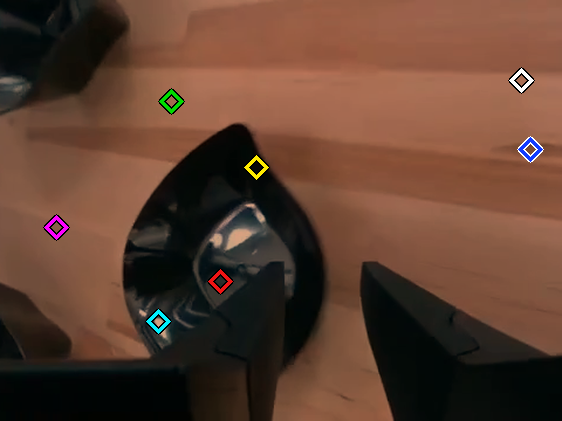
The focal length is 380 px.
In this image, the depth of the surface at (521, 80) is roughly 11 cm.
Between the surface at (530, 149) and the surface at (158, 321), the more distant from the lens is the surface at (158, 321).
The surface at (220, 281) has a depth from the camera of 15 cm.
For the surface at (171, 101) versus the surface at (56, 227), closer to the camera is the surface at (171, 101).
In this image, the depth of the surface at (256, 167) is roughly 14 cm.
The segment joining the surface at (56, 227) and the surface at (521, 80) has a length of 23 cm.
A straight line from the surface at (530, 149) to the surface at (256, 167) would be 9 cm long.
